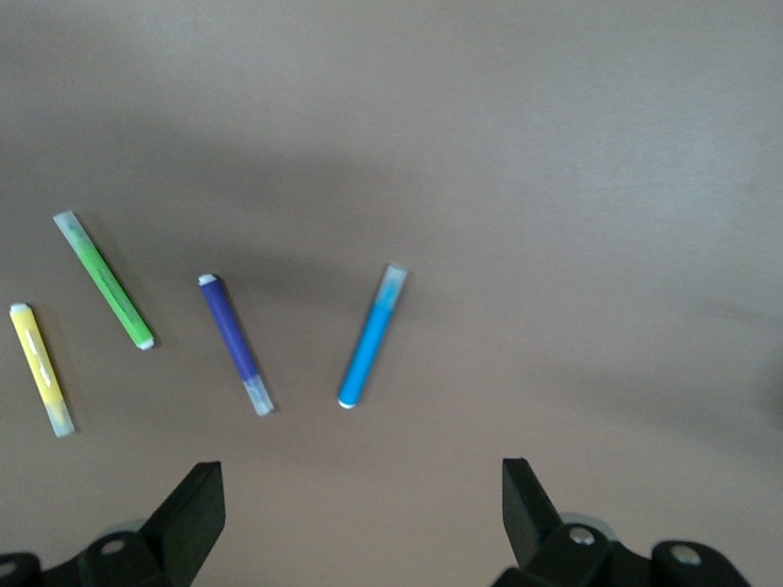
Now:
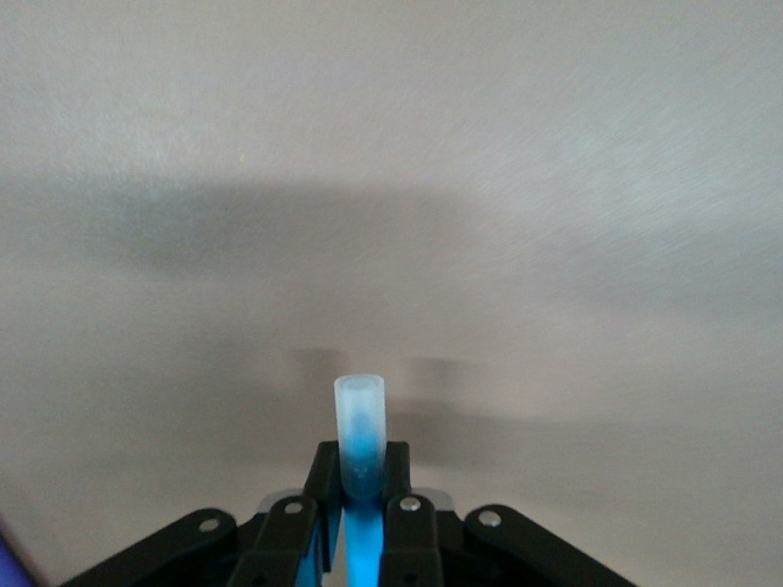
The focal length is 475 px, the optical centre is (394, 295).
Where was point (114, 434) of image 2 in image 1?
[303, 264]
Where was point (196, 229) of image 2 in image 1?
[368, 164]
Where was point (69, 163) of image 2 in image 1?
[311, 122]
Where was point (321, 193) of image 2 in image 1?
[433, 156]
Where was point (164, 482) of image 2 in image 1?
[324, 293]
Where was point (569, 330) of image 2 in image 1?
[543, 241]
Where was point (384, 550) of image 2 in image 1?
on the gripper
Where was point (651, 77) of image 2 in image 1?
[600, 124]
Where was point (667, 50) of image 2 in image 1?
[609, 112]
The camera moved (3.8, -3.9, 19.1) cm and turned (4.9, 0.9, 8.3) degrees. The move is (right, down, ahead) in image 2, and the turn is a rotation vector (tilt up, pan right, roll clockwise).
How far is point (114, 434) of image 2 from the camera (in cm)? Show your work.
In image 1: (303, 264)
Lens distortion: small
Without the rotation = (303, 264) rotated by (-4.9, -0.9, -8.3) degrees = (295, 319)
Parallax in x = 295 - 114 = 181 px
Pixels from centre = 295 - 394 = -99 px
Depth = (focal length · move right - pixels from centre · move ahead) / parallax = (475 · 3.8 - (-99) · 19.1) / 181 = (1805 - (-1890.9)) / 181 = 3695.9 / 181 = 20.4 cm
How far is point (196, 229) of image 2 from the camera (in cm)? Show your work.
In image 1: (368, 164)
Lens distortion: small
Without the rotation = (368, 164) rotated by (-4.9, -0.9, -8.3) degrees = (346, 212)
Parallax in x = 346 - 196 = 150 px
Pixels from centre = 346 - 394 = -48 px
Depth = (focal length · move right - pixels from centre · move ahead) / parallax = (475 · 3.8 - (-48) · 19.1) / 150 = (1805 - (-916.8)) / 150 = 2721.8 / 150 = 18.1 cm
